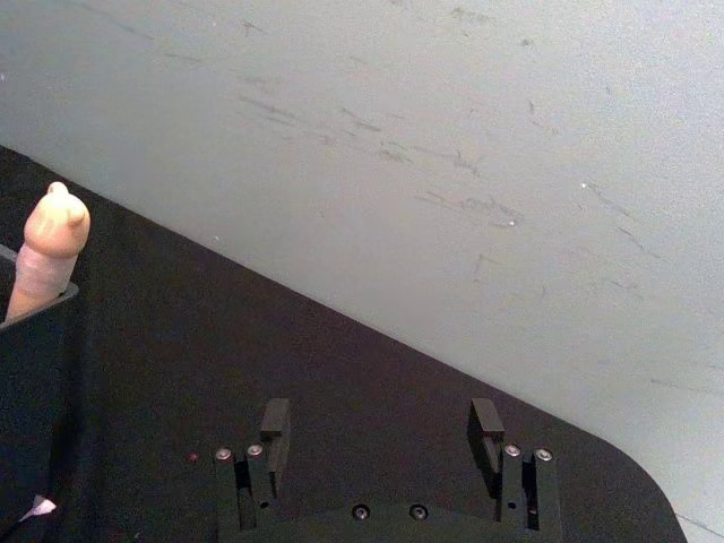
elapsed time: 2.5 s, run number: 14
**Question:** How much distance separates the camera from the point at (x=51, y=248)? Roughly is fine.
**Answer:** Roughly 0.14 m.

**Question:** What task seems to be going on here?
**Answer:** The task isn't clear, as the gripper is simply open and empty near a dark container with an object in it.

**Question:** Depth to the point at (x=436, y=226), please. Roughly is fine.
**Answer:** Roughly 0.40 m.

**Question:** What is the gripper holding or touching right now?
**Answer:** Nothing; its jaws are empty.

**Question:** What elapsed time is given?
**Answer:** 2.5 s

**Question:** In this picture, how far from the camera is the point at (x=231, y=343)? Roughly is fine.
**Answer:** Roughly 0.35 m.

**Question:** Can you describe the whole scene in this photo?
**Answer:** A dark gripper with two open jaws is at the bottom of the view, over a black surface. A scuffed, light grey surface fills much of the upper right. On the left, a pinkish-tan object with a rounded, knobbed end sticks up out of a dark container.

